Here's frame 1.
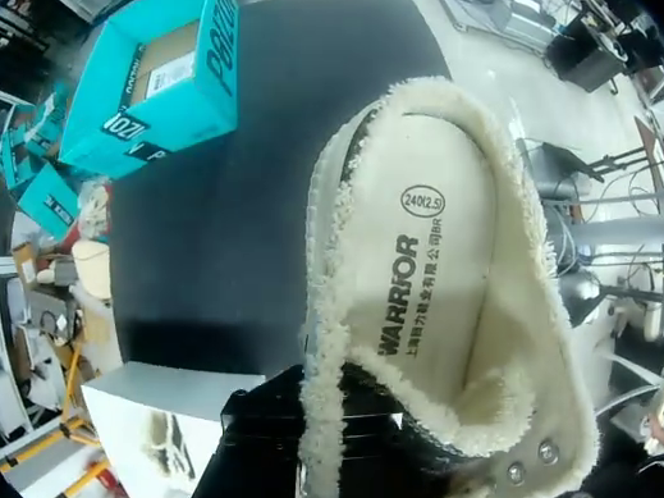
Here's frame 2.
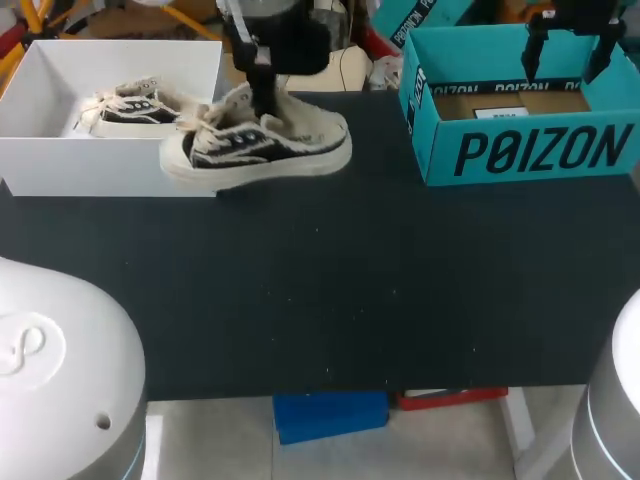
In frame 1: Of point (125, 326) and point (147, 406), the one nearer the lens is point (147, 406).
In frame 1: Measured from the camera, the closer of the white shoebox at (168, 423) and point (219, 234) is the white shoebox at (168, 423).
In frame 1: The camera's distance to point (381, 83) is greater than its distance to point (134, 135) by 9.5 cm.
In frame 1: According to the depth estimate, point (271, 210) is 38.8 cm from the camera.
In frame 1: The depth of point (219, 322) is 38.3 cm.
